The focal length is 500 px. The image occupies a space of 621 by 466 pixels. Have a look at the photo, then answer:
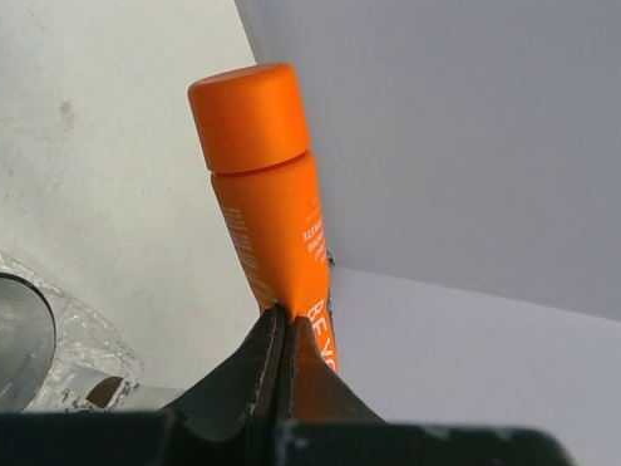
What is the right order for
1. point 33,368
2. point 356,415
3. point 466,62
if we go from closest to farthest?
point 356,415, point 33,368, point 466,62

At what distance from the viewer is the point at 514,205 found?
0.704 meters

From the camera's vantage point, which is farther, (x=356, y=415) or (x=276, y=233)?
(x=276, y=233)

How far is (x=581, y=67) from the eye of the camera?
1.686 ft

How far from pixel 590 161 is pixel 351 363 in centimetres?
51.4

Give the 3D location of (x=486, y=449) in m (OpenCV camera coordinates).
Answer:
(0.012, 0.014, 0.032)

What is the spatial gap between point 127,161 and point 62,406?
0.713ft

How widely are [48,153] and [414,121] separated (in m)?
0.446

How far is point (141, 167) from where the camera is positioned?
0.466 m

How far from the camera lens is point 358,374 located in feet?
2.899

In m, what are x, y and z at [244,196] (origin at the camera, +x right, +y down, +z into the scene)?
(-0.017, -0.009, 0.126)

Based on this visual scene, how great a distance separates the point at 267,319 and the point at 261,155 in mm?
42

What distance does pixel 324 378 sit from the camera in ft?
0.291

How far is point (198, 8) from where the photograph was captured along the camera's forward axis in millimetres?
508

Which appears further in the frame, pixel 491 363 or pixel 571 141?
pixel 491 363

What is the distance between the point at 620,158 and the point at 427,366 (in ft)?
1.499

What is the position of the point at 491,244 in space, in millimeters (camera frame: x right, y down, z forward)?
(289, 19, 794)

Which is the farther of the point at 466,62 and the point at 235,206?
the point at 466,62

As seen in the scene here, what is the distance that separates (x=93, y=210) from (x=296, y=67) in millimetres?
353

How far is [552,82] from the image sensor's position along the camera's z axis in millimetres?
539

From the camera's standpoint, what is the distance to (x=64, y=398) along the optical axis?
0.394 metres

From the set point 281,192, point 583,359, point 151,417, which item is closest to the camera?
point 151,417

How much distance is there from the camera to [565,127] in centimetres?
57.5
